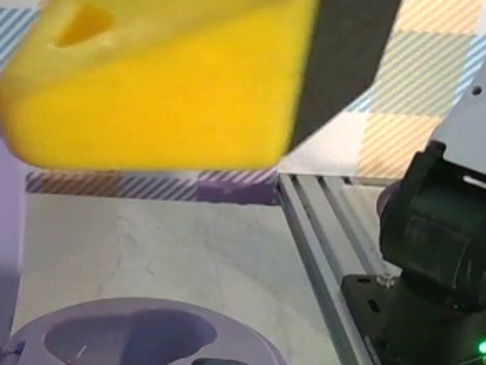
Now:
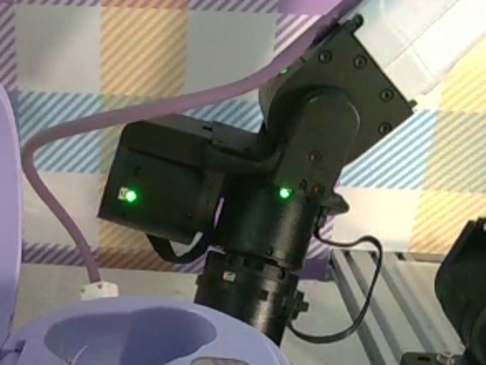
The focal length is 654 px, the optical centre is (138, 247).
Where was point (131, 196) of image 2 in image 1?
moved
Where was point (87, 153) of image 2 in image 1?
hidden
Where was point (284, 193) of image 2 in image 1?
hidden
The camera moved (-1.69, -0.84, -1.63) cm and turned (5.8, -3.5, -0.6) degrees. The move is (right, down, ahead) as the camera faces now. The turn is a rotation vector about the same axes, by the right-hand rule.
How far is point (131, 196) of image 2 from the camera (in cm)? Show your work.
Same point in image 1: it moved, so can't triangulate
Estimated depth ≈ 36.6 cm
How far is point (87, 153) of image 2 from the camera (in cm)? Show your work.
Same point in image 1: hidden, so can't triangulate
Estimated depth ≈ 71.8 cm
